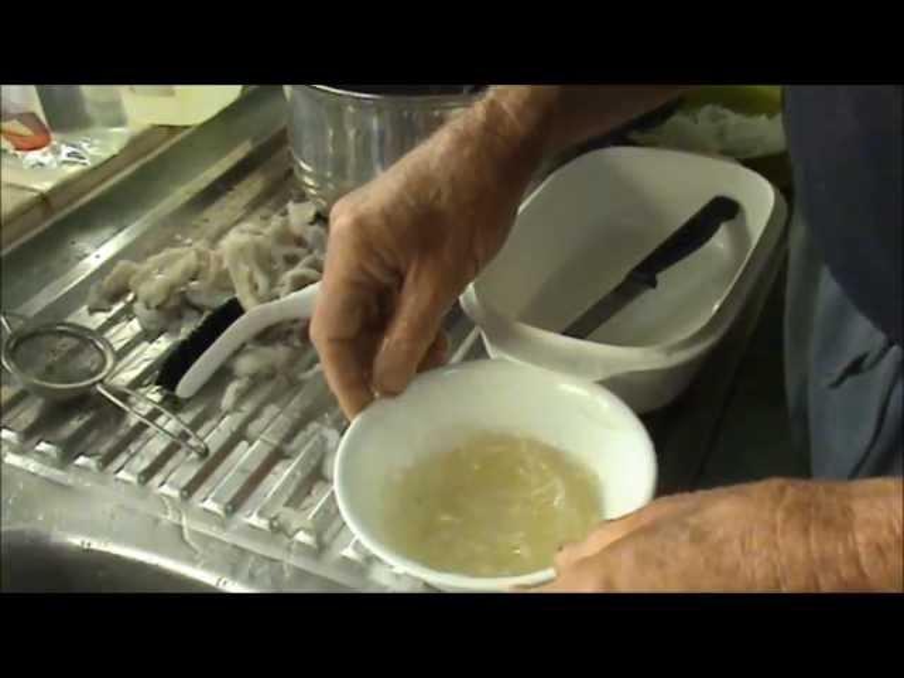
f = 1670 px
For the white ceramic bowl near column 496, row 411, the width is 174 mm.
